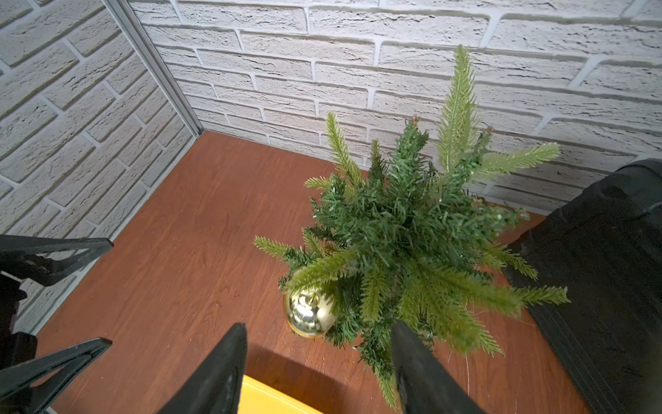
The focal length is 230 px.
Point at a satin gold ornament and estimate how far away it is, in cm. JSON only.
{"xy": [309, 316], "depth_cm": 21.8}
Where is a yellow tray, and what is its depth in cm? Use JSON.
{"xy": [260, 400], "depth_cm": 41.8}
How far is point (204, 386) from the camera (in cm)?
6.4
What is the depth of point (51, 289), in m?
0.55
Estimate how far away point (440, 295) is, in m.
0.17
